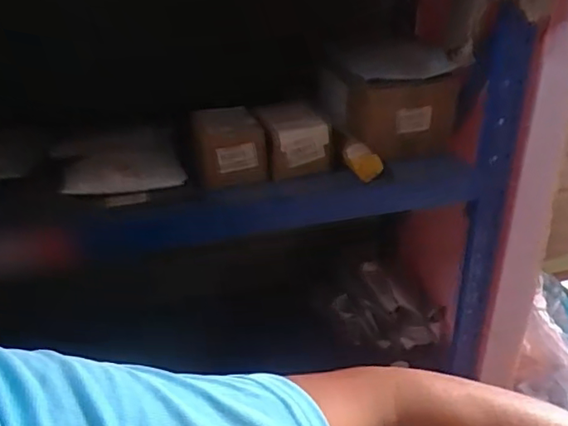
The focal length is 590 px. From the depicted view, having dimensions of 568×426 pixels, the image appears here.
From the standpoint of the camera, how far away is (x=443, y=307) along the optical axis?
119.1cm

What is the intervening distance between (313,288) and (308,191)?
0.431 metres

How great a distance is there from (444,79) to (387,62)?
14.5 centimetres

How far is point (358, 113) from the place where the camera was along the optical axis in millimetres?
942

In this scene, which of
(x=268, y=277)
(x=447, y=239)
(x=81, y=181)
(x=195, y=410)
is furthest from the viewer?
(x=268, y=277)

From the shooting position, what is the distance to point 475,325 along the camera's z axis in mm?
1015

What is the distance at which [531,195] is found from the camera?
0.896 metres

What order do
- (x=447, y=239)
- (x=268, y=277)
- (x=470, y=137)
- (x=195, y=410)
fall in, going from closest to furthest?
(x=195, y=410) → (x=470, y=137) → (x=447, y=239) → (x=268, y=277)

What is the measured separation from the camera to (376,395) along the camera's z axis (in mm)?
356

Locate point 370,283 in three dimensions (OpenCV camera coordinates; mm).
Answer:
(180, 148, 1240)

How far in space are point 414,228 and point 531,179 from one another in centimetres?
30.9

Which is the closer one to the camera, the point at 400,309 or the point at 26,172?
the point at 26,172

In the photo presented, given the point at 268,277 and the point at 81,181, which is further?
the point at 268,277

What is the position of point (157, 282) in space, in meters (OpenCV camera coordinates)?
(-0.290, 0.159, 1.363)

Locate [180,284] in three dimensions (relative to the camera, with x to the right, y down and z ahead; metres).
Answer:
(-0.237, 0.164, 1.355)

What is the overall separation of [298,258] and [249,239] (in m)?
0.113

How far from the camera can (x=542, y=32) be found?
30.58 inches

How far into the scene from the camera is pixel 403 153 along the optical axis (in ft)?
3.137

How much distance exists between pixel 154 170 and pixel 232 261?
0.433m

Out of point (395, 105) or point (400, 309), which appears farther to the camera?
point (400, 309)

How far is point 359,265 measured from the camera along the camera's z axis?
124.1 cm

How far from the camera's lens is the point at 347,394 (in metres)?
0.355

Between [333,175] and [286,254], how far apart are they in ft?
1.410
